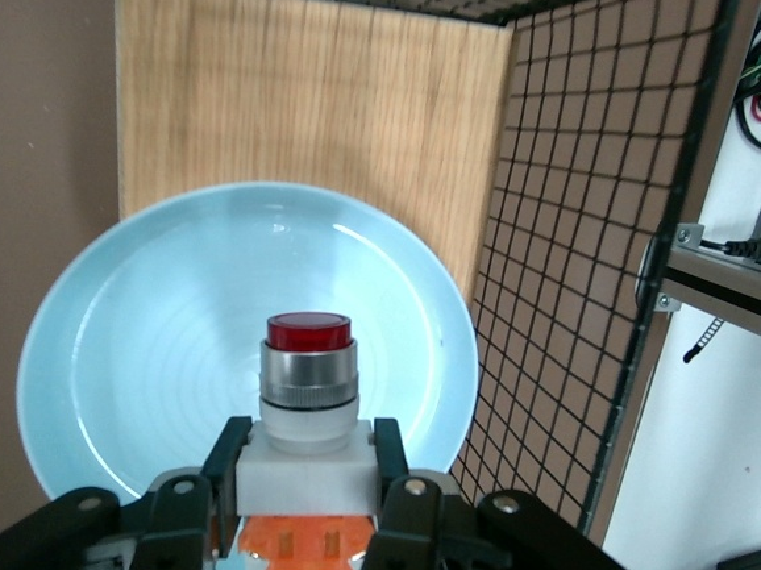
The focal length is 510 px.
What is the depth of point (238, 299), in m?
0.21
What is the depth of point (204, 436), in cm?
22.6
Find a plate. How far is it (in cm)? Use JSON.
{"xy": [142, 354], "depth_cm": 21.0}
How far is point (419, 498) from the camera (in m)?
0.11
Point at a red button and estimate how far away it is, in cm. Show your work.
Position in the image: (300, 332)
Edge pixels: (267, 332), (350, 332)
Span in pixels = 350 - 267 = 83 px
Real span: about 2.3 cm
Depth = focal length * real span / span in pixels = 510 * 2.3 / 83 = 14.1 cm
